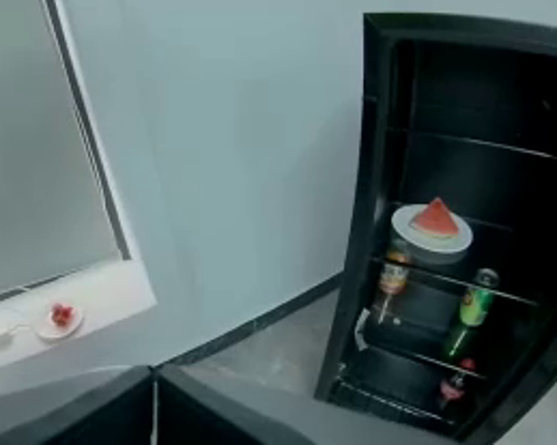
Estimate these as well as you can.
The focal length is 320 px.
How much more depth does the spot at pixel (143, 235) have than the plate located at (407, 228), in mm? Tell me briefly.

102 mm, approximately.

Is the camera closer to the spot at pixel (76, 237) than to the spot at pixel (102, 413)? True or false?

False

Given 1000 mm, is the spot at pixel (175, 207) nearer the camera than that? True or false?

True

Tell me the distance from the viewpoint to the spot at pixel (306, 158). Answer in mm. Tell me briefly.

The camera is 1002 mm from the spot at pixel (306, 158).

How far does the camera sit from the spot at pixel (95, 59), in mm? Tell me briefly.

I'd estimate 518 mm.

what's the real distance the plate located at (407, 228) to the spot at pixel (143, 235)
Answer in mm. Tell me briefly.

About 587 mm apart.

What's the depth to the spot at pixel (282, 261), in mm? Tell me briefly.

It's 1145 mm away.

